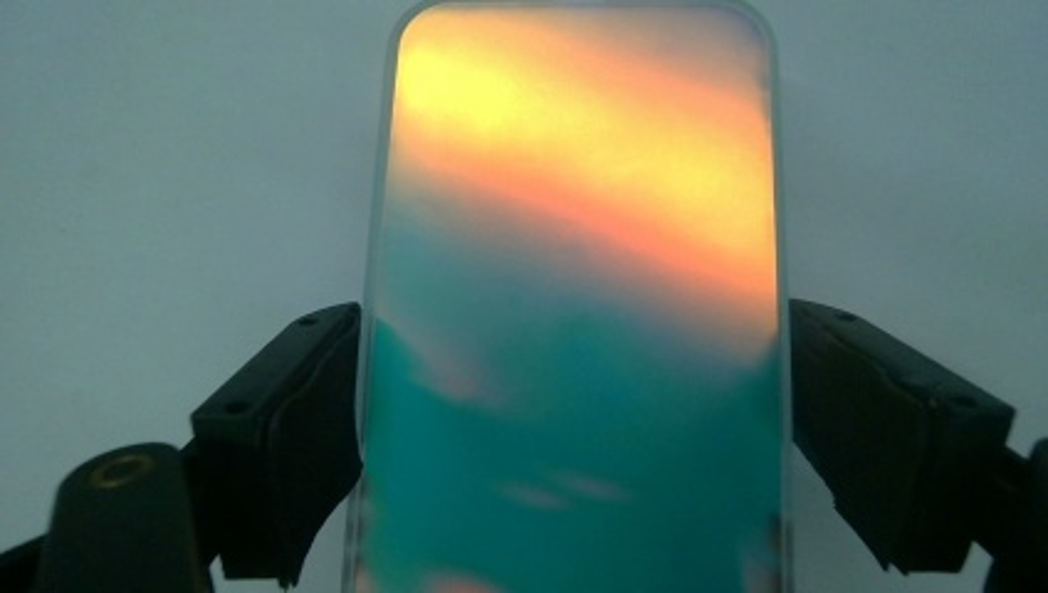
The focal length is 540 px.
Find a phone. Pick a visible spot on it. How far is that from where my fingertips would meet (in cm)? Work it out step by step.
Where the fingertips would meet: at (565, 327), depth ~ 11.2 cm
Phone: at (582, 248), depth ~ 8.6 cm
Ahead = object depth - fingertip depth = 8.6 - 11.2 = -2.6 cm
Right of the fingertips ~ 0.1 cm
Down from the fingertips ~ -1.4 cm
Total distance = sqrt(ahead**2 + right**2 + down**2) = sqrt((-2.6)**2 + 0.1**2 + (-1.4)**2) = 3.0 cm
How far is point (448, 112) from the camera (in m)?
0.090
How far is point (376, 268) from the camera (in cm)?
8.8
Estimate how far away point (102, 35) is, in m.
0.148
